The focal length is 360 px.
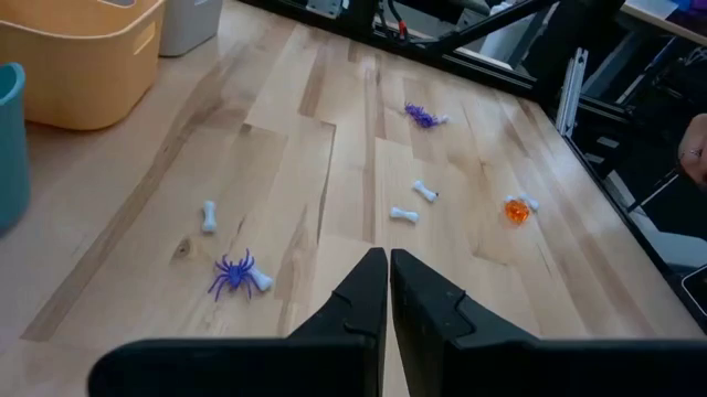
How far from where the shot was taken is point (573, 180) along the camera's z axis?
0.467 metres

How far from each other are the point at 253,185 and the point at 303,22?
1.331 feet

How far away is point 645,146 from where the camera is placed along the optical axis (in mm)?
694

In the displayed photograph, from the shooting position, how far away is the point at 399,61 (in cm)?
58.3

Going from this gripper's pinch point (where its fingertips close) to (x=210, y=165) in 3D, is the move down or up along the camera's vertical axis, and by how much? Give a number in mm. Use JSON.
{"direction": "up", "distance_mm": 47}

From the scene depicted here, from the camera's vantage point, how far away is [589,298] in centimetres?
30.9

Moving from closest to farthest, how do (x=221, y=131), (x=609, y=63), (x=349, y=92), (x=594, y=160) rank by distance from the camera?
1. (x=221, y=131)
2. (x=349, y=92)
3. (x=594, y=160)
4. (x=609, y=63)

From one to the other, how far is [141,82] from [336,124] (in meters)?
0.181

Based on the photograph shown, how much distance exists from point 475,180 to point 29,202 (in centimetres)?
37.2

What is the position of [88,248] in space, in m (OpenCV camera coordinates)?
(-0.154, 0.027, 0.203)

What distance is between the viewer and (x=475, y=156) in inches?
16.94

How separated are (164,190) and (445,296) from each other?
0.235 m

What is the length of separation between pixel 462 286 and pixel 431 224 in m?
0.063

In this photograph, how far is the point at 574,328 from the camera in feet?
0.911

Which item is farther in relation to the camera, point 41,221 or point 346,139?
point 346,139

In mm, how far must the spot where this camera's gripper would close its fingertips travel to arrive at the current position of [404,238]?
184

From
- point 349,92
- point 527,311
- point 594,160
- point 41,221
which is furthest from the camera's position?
point 594,160

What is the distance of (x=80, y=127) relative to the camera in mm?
256

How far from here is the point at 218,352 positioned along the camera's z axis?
35 mm

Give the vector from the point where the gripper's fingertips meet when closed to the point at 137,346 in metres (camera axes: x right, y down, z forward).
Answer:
(-0.032, -0.005, -0.075)

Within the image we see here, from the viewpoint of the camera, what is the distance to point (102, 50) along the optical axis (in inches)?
8.72

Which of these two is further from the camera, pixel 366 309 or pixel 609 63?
pixel 609 63

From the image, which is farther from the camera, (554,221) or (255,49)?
(255,49)

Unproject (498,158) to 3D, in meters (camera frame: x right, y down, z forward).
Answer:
(0.178, -0.055, 0.447)

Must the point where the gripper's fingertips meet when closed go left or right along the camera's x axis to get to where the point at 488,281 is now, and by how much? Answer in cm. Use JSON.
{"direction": "right", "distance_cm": 9.6}

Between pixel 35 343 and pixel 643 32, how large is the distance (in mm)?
2558

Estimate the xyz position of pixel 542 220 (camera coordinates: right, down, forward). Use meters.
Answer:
(0.196, 0.019, 0.375)
